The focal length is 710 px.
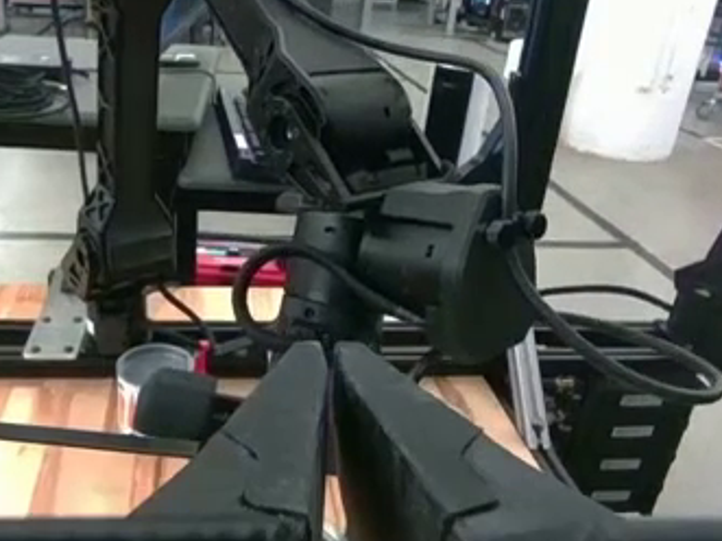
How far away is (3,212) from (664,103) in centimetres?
356.8

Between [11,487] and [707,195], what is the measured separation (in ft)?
13.82

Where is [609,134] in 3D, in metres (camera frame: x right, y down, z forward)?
(1.431, -0.801, 4.331)

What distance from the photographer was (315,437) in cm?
7.3

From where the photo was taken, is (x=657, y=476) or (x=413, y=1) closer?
(x=657, y=476)

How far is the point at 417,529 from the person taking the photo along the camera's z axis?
0.07m

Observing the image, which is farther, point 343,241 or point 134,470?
point 134,470

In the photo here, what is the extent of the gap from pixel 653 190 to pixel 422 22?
191.2 centimetres

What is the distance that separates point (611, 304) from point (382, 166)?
646 millimetres

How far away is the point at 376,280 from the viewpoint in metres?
0.35

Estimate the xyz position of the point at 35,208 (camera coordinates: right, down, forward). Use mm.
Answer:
(-1428, -272, 2936)

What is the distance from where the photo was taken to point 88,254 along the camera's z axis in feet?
1.90

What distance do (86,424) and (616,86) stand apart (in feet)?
13.60

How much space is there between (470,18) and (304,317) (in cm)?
494.2

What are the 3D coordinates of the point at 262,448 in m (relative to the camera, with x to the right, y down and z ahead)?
(-0.010, 0.018, 0.070)

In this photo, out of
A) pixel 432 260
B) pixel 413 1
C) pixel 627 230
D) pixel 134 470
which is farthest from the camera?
pixel 413 1

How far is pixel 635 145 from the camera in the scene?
14.053ft

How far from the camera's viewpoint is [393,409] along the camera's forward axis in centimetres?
8.2

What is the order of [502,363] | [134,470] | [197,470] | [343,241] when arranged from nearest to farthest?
[197,470] → [343,241] → [134,470] → [502,363]

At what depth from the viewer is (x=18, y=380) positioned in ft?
2.02

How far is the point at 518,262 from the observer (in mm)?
335

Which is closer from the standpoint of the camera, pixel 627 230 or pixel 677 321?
pixel 677 321

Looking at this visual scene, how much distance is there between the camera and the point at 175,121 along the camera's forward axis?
0.97 meters
